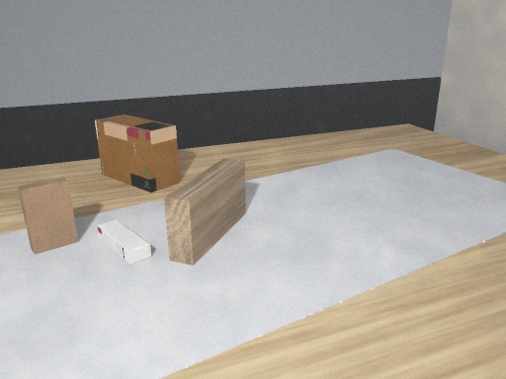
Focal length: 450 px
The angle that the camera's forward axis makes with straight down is 69°.
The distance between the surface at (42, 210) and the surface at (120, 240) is 6.5 cm.
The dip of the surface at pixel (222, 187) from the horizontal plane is 90°.
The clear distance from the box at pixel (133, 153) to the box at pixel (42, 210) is 11.2 cm.
